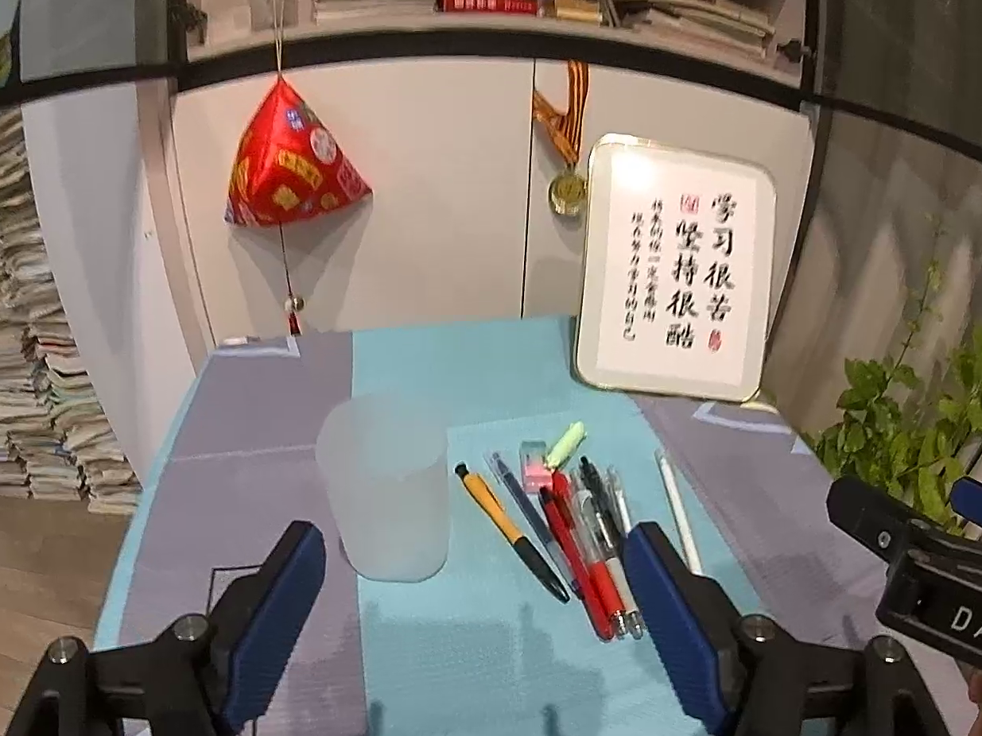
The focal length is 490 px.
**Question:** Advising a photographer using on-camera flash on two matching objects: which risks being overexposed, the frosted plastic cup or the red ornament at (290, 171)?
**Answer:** The frosted plastic cup.

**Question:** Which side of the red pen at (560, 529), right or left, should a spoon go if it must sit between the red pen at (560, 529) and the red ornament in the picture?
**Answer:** Left.

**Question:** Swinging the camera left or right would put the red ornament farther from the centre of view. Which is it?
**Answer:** Right.

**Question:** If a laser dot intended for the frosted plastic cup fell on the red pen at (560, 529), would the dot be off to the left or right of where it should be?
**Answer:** Right.

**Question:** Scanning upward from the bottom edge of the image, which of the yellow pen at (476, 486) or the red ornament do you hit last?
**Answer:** The red ornament.

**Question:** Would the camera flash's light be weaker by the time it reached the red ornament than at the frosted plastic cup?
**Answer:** Yes.

